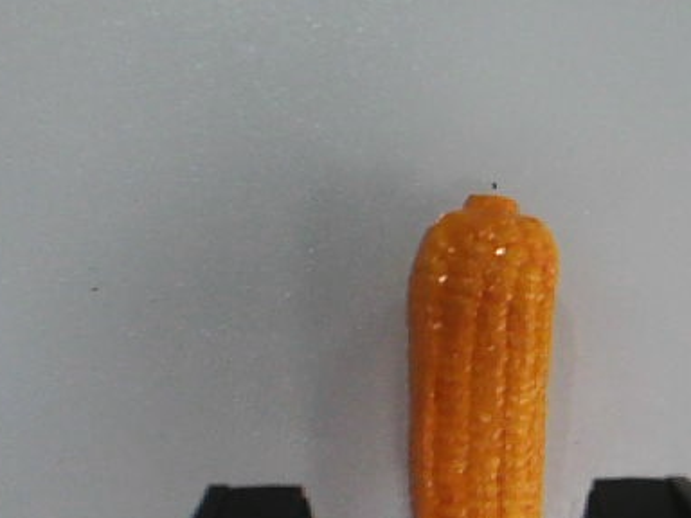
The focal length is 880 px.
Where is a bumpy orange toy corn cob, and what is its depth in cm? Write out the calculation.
Position in the image: (483, 276)
Edges: (411, 422), (544, 431)
Size in the image = √((544 − 411)² + (431 − 422)²) = 133 px
Actual size ≈ 3.9 cm
Depth = focal length × actual size ÷ size in the image = 880 × 3.9 ÷ 133 = 25.8 cm
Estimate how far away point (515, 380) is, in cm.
25.5
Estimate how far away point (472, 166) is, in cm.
30.7
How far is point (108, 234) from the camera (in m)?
0.30
